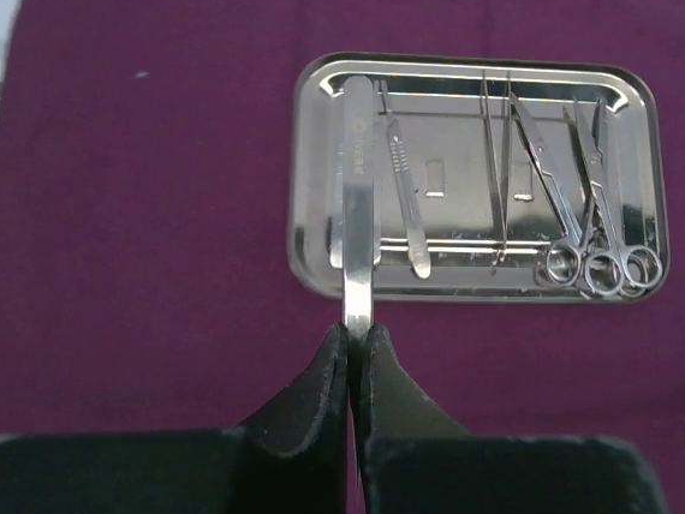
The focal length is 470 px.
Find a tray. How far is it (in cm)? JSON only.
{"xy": [435, 93], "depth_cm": 31.8}
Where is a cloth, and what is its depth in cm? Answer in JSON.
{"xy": [155, 311], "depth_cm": 27.8}
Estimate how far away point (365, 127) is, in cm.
15.2
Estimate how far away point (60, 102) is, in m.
0.29
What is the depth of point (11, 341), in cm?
26.9
